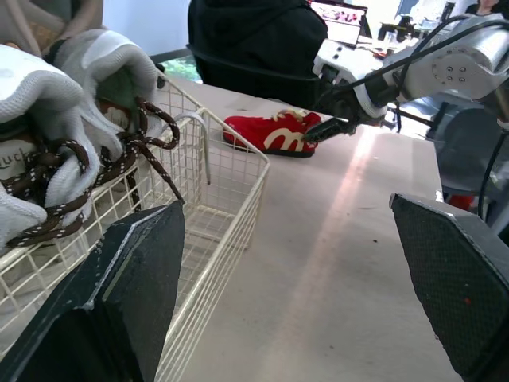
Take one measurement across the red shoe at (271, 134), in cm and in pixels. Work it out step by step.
True span ≈ 5.7 cm
Edges: (270, 154), (273, 117)
Span in pixels = √((273 − 270)² + (154 − 117)²) = 37 px
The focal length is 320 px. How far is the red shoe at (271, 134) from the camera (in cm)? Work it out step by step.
Depth = focal length × true span / span in pixels = 320 × 5.7 / 37 = 49.3 cm
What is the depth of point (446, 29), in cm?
30.4
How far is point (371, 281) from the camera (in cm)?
31.6
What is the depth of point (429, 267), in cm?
7.9
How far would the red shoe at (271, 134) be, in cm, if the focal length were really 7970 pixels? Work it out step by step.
Depth = focal length × true span / span in pixels = 7970 × 5.7 / 37 = 1227.8 cm
